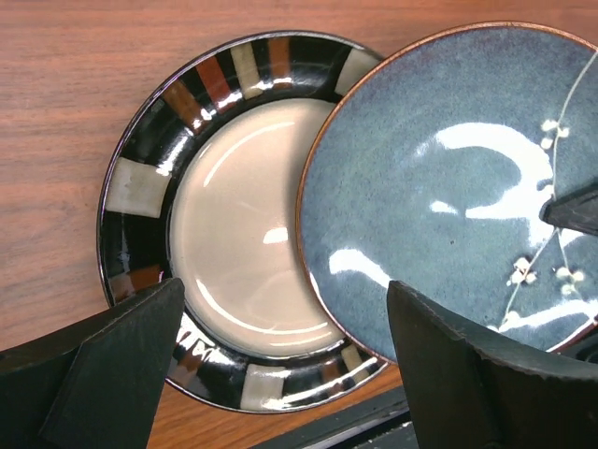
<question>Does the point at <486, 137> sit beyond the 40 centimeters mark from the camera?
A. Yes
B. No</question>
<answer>B.</answer>
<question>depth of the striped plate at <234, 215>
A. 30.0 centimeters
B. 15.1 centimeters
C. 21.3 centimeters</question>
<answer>C.</answer>
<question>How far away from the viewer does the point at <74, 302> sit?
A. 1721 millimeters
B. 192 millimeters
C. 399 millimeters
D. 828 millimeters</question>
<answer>B.</answer>
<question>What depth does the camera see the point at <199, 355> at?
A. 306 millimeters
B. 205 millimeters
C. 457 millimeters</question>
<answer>B.</answer>
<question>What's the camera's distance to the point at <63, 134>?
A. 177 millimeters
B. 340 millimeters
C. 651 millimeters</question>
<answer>A.</answer>
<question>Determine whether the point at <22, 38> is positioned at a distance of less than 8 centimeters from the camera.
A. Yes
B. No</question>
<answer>B.</answer>
